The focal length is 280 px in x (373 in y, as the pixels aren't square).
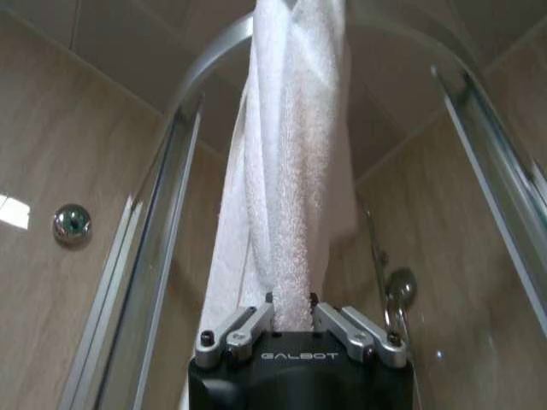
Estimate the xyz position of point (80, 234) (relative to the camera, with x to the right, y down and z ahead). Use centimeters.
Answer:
(-54.6, 5.3, 77.3)

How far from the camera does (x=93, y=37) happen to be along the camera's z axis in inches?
36.25

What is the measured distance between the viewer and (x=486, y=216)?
0.837 meters

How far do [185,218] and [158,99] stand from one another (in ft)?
1.170

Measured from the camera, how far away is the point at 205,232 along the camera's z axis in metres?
1.052

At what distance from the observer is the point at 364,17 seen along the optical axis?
1.706 feet

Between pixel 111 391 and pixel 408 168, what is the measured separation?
1.097 metres

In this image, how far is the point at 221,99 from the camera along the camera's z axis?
1.038m

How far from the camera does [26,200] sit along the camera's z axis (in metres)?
0.738

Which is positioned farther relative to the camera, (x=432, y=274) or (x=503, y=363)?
(x=432, y=274)

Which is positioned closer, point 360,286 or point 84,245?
point 84,245

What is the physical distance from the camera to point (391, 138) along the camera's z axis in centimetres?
114.0

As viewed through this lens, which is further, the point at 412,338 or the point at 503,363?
the point at 412,338

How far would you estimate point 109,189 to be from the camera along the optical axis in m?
0.886

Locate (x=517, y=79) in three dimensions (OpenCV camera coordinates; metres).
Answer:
(0.770, -0.310, 0.886)

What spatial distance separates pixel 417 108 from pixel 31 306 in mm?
1276

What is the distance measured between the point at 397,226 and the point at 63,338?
108.0 centimetres

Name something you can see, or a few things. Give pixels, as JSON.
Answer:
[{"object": "white towel", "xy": [282, 196]}]
